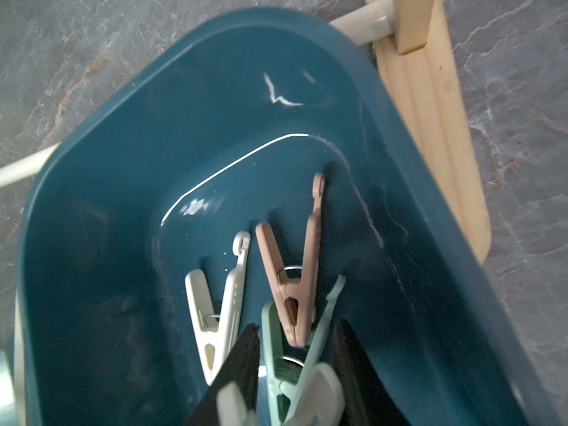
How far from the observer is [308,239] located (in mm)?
118

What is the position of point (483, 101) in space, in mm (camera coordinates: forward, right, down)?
(104, 92, -48)

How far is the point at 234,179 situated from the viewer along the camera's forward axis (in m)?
0.145

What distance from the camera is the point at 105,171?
4.69 inches

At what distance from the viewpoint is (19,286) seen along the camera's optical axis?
10.5 centimetres

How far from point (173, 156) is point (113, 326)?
0.285ft

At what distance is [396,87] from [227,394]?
13.0cm

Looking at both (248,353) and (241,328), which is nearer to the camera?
(248,353)

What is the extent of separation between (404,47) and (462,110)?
0.038m

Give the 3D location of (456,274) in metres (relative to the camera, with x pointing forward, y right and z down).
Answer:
(0.053, 0.039, 0.013)

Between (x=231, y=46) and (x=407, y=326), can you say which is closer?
(x=231, y=46)

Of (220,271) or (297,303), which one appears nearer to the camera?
(297,303)

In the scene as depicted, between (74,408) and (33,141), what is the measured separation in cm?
24.8

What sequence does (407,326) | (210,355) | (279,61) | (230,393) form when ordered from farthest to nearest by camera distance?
(210,355)
(407,326)
(279,61)
(230,393)

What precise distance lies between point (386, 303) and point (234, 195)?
0.099m

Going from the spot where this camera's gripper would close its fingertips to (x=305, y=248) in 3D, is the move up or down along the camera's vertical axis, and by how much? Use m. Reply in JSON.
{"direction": "up", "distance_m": 0.032}

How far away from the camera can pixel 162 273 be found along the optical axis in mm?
155

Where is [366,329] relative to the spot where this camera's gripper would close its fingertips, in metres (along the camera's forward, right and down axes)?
(0.021, 0.031, 0.004)

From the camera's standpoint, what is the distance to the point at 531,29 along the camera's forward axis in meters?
0.098

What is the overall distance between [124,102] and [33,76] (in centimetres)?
25.5

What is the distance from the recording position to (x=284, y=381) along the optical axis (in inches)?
4.52

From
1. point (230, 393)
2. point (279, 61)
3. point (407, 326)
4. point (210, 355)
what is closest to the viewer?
point (230, 393)

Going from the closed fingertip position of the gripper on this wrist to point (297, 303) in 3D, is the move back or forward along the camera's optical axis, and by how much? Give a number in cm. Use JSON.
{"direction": "forward", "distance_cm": 2.5}

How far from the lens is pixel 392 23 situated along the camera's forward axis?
0.339 feet

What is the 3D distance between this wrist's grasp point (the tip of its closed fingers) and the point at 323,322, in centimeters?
2.6

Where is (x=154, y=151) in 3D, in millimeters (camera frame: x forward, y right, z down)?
(122, -65, -29)

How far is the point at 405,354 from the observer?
4.29 inches
